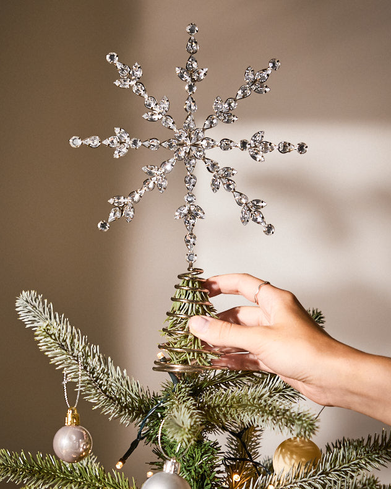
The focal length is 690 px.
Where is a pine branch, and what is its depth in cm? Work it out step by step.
Position in the image: (90, 358)
Endpoints: (18, 298), (142, 417)
Span in pixels = sqrt((142 - 18)^2 + (417 - 298)^2) = 172 px
Real span: about 15.9 cm
Depth = focal length * real span / span in pixels = 690 * 15.9 / 172 = 63.8 cm
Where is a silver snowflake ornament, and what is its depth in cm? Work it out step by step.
Position in the image: (190, 142)
Endpoints: (188, 25), (192, 265)
Span in pixels = sqrt((192 - 188)^2 + (265 - 25)^2) = 240 px
Real span: about 21.4 cm
Depth = focal length * real span / span in pixels = 690 * 21.4 / 240 = 61.5 cm
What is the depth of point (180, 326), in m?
0.612
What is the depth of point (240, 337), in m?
0.595
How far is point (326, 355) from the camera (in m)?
0.587
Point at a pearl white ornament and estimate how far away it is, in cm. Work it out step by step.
Position in the image: (72, 439)
Endpoints: (71, 462), (73, 407)
Span in pixels = sqrt((73 - 71)^2 + (462 - 407)^2) = 55 px
Real span: about 4.9 cm
Depth = focal length * real span / span in pixels = 690 * 4.9 / 55 = 61.5 cm
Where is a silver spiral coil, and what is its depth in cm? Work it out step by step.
Position in the image: (174, 332)
Endpoints: (180, 372), (192, 268)
Span in pixels = sqrt((192 - 180)^2 + (372 - 268)^2) = 105 px
Real span: about 9.1 cm
Depth = focal length * real span / span in pixels = 690 * 9.1 / 105 = 59.8 cm
